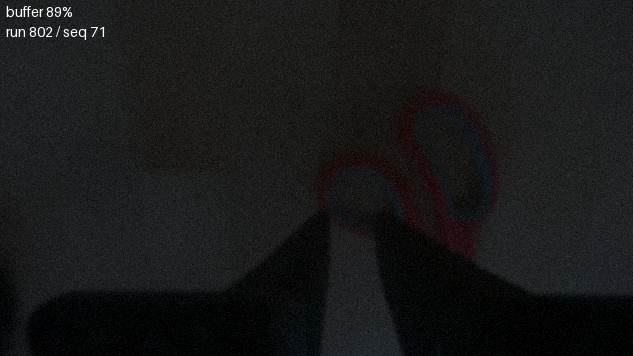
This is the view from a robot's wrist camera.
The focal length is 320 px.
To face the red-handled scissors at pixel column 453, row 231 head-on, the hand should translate 0.058 meters to the right and 0.025 meters down.
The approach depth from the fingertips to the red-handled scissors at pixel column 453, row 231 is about 0.043 meters.
